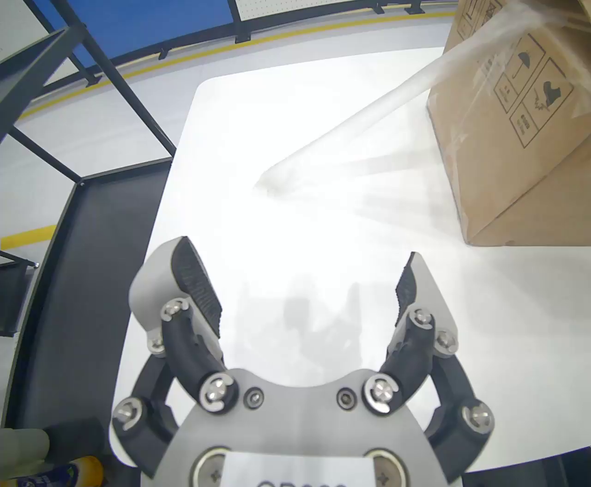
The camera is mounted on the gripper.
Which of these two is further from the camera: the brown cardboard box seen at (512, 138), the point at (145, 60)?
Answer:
point at (145, 60)
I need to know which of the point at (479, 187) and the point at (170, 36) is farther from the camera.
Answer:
point at (170, 36)
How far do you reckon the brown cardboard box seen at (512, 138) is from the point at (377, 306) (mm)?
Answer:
179
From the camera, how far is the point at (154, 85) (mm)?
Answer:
1724
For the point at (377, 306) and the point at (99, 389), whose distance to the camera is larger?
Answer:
point at (99, 389)
